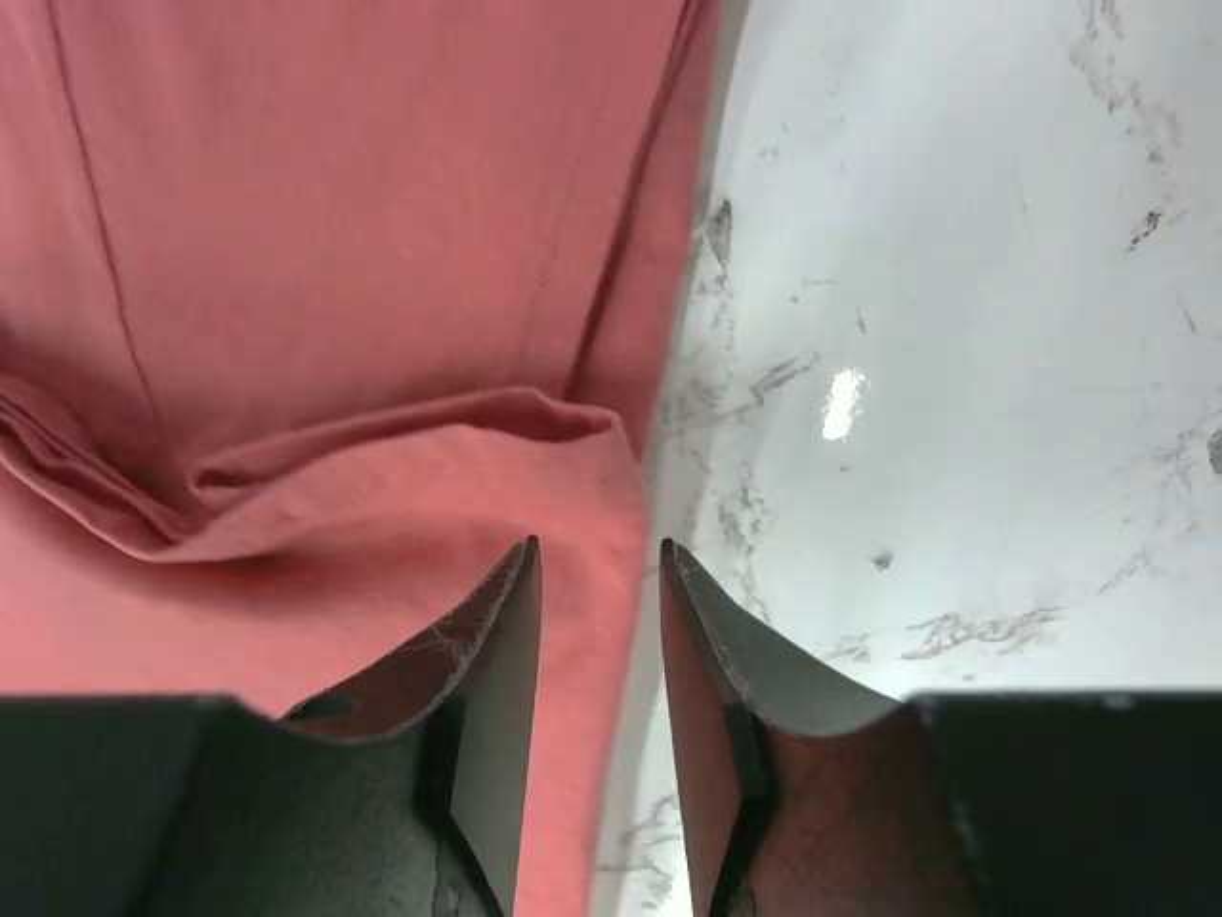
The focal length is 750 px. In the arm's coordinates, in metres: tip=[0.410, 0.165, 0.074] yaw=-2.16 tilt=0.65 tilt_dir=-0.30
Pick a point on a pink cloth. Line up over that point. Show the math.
Pink cloth: pixel (340, 258)
Spot straight below the gripper: (627, 512)
Offset right in the picture ~ -0.082 m
Offset up in the picture ~ 0.060 m
Picture right, in the arm's axes = (cos(yaw), sin(yaw)) = (cos(-2.16), sin(-2.16)) = (-0.556, -0.831)
Picture up, in the arm's axes = (-sin(yaw), cos(yaw)) = (0.831, -0.556)
Move = offset right * picture right + offset up * picture up = -0.082 * (-0.556, -0.831) + 0.060 * (0.831, -0.556) = (0.095, 0.035) m
New position = tip + move = (0.410, 0.165) + (0.095, 0.035) = (0.505, 0.200) m
Length of the move = sqrt(0.095**2 + 0.035**2) = 0.101 m
Lined up to begin with (within 0.02 m)? 0.101 >= 0.02, so no
